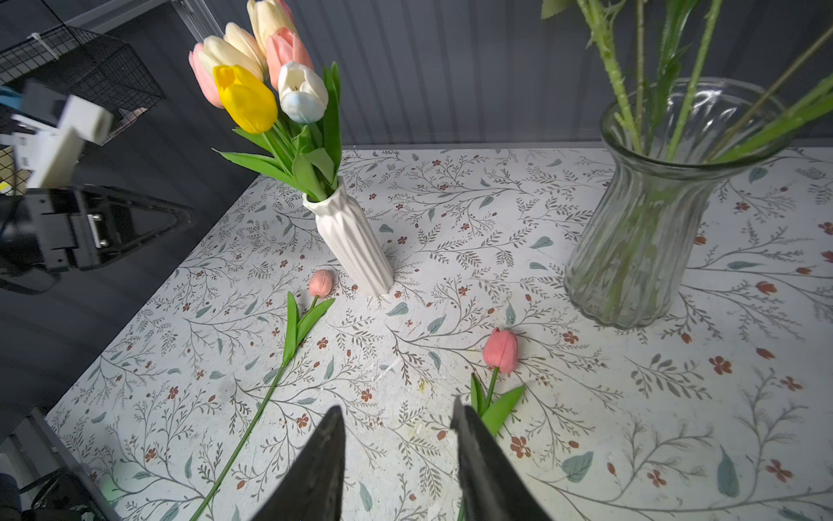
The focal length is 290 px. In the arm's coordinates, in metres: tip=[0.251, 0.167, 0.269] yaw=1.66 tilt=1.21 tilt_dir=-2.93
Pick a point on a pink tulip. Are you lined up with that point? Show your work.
Pink tulip: at (501, 344)
Going straight down, the gripper lands at: (481, 497)
Offset right in the picture ≈ 0.046 m
Offset up in the picture ≈ 0.120 m
Picture right, in the arm's axes = (cos(yaw), sin(yaw)) = (cos(1.66), sin(1.66)) = (-0.089, 0.996)
Picture up, in the arm's axes = (-sin(yaw), cos(yaw)) = (-0.996, -0.089)
Move = offset right × picture right + offset up × picture up = 0.046 × (-0.089, 0.996) + 0.120 × (-0.996, -0.089) = (-0.124, 0.035) m
Goal = tip + move = (0.251, 0.167) + (-0.124, 0.035) = (0.127, 0.202) m
Length of the move = √((-0.124)² + 0.035²) = 0.129 m
Lined up (within 0.02 m)? 0.129 ≥ 0.02, so no
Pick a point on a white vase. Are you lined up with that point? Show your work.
White vase: at (342, 223)
Going straight down, the gripper lands at: (481, 497)
Offset right in the picture ≈ -0.108 m
Offset up in the picture ≈ 0.227 m
Picture right, in the arm's axes = (cos(yaw), sin(yaw)) = (cos(1.66), sin(1.66)) = (-0.089, 0.996)
Picture up, in the arm's axes = (-sin(yaw), cos(yaw)) = (-0.996, -0.089)
Move = offset right × picture right + offset up × picture up = -0.108 × (-0.089, 0.996) + 0.227 × (-0.996, -0.089) = (-0.216, -0.128) m
Goal = tip + move = (0.251, 0.167) + (-0.216, -0.128) = (0.035, 0.039) m
Length of the move = √((-0.216)² + (-0.128)²) = 0.251 m
Lined up (within 0.02 m)? 0.251 ≥ 0.02, so no
